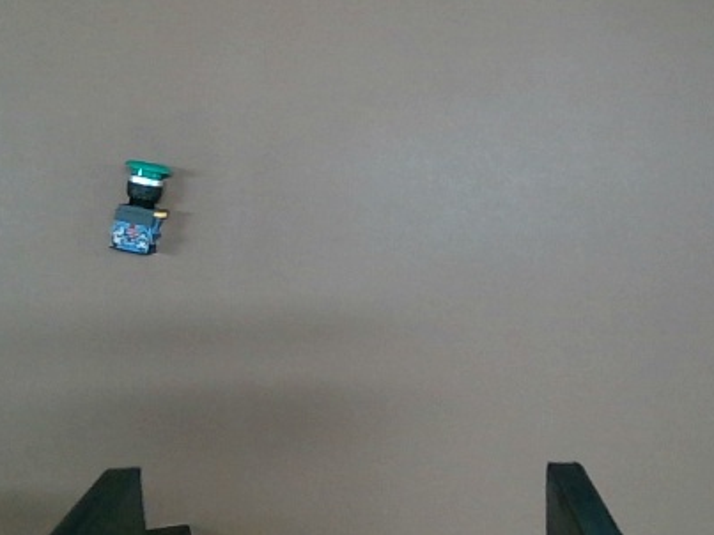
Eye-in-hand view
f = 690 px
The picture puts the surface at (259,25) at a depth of 607 millimeters.
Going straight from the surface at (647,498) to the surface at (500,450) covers 142 millimeters.
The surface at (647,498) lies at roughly 621 millimeters from the camera.
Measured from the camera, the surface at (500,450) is 623 millimeters away.
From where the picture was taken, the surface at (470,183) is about 610 millimeters away.
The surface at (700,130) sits 600 millimeters from the camera.
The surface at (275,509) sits 631 millimeters from the camera.
